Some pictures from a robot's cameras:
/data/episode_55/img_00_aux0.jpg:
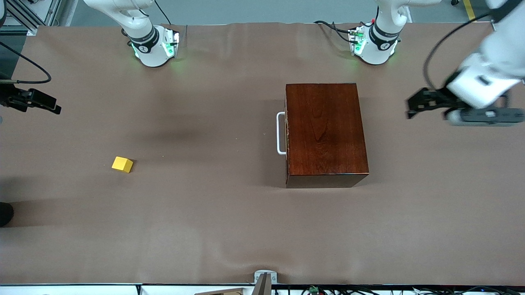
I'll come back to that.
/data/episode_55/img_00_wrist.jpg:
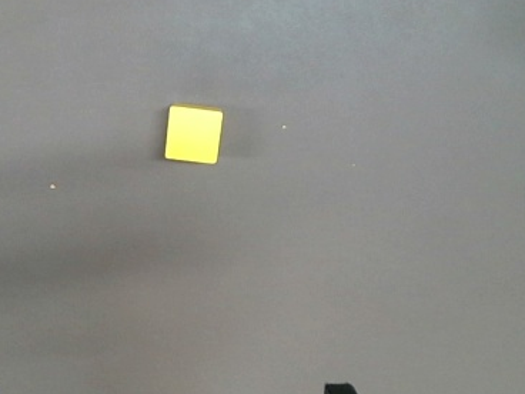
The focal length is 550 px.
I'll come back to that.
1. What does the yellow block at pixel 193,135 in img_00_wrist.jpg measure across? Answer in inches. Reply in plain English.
Around 2.0 in across.
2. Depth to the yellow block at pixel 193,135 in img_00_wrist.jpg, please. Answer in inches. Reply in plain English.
20.3 in.
